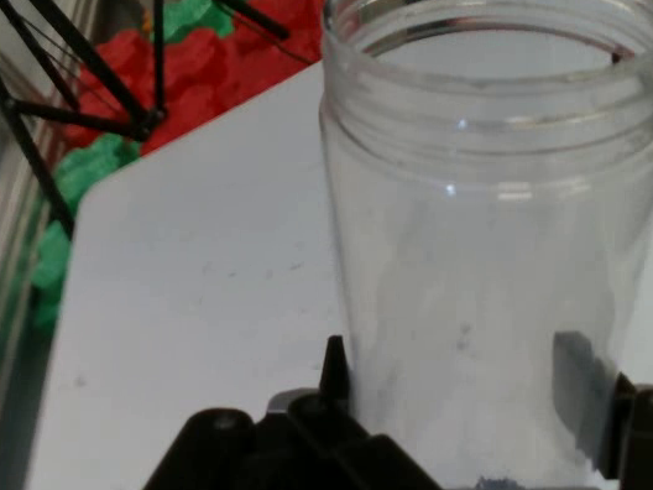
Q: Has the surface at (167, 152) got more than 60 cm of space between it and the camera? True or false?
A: true
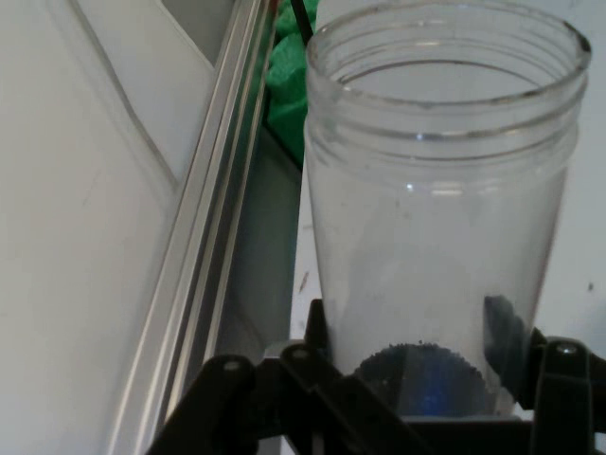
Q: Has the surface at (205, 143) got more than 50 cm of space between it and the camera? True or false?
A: true
